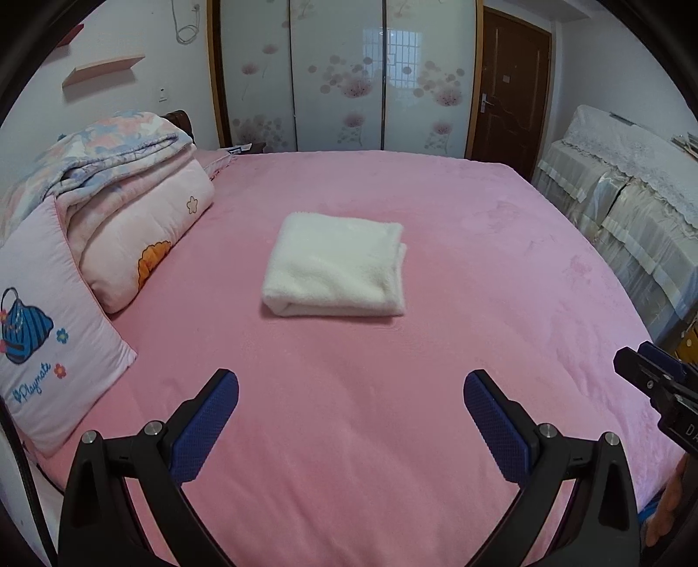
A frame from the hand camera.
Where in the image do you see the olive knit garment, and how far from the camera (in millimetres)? Not in view.
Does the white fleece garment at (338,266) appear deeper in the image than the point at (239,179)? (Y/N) N.
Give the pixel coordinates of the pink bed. (480,262)
